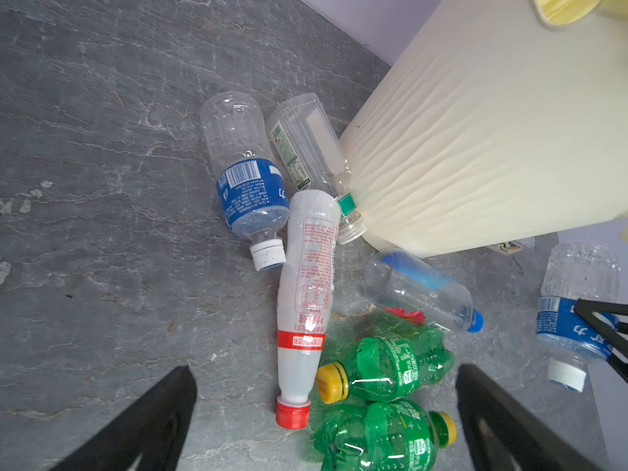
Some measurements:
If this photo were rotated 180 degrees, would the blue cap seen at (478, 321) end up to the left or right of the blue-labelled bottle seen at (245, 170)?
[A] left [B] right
[A] left
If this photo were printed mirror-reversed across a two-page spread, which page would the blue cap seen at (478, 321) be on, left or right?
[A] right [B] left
[B] left
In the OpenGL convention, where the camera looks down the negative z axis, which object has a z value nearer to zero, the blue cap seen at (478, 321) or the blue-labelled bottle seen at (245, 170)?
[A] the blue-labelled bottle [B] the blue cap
[A] the blue-labelled bottle
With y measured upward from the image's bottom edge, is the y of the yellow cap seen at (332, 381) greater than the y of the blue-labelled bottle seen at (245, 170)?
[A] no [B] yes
[A] no
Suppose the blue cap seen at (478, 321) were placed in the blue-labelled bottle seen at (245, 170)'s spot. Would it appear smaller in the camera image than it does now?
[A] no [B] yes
[A] no
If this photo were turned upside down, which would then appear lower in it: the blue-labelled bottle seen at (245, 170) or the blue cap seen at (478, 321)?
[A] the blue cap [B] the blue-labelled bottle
[B] the blue-labelled bottle
